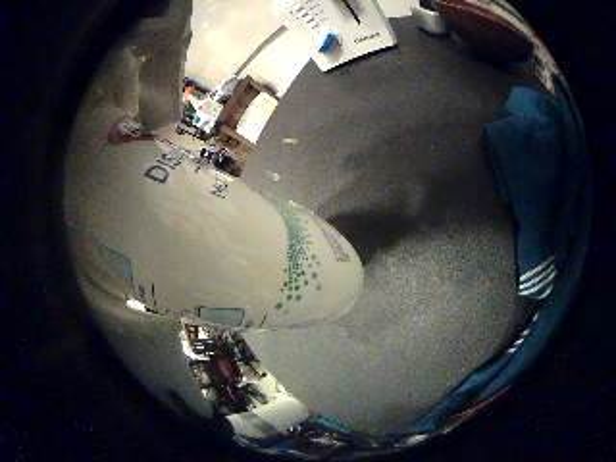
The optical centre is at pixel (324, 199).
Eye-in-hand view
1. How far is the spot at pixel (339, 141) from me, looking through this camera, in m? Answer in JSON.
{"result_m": 0.174}
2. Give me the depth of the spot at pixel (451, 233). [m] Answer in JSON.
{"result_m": 0.088}
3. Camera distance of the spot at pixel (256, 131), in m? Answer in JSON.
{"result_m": 0.706}
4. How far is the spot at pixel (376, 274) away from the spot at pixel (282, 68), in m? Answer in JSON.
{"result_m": 1.065}
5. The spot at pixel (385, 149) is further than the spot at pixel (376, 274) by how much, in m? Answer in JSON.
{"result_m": 0.026}
